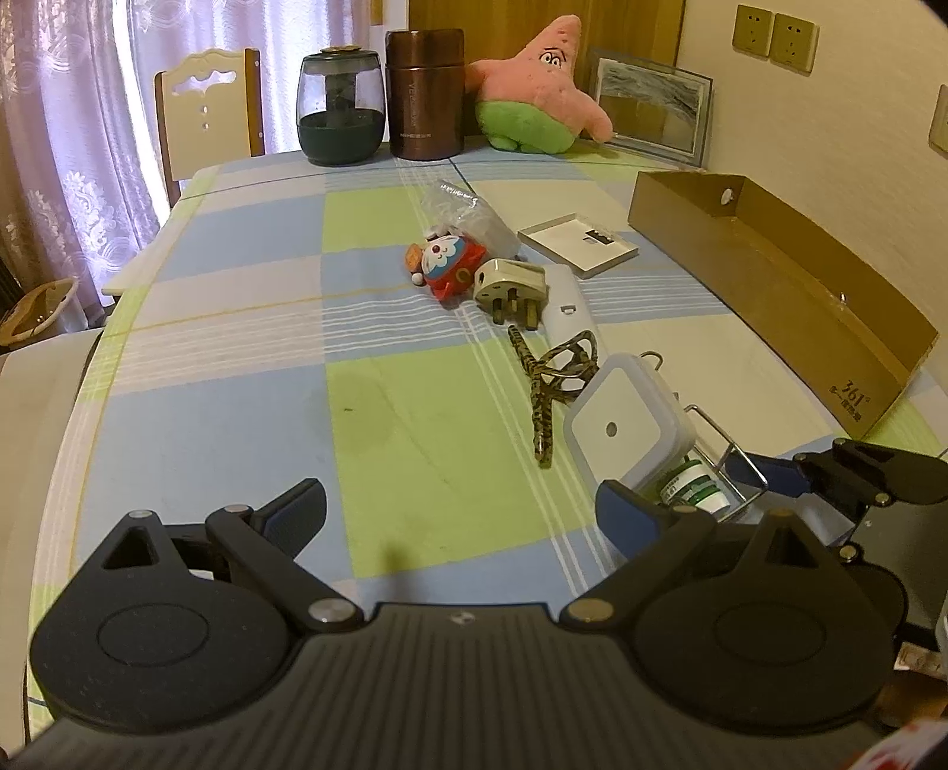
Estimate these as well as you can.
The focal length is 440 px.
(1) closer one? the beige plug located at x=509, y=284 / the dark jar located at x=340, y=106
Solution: The beige plug.
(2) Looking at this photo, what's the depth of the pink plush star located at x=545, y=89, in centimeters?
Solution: 50.0cm.
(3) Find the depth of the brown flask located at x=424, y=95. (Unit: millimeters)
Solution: 498mm.
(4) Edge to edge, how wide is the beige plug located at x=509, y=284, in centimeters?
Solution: 5.5cm.
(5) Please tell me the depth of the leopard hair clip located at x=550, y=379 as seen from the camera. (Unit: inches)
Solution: 11.0in.
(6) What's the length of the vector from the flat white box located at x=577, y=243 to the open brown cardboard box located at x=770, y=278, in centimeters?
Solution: 18.6cm.
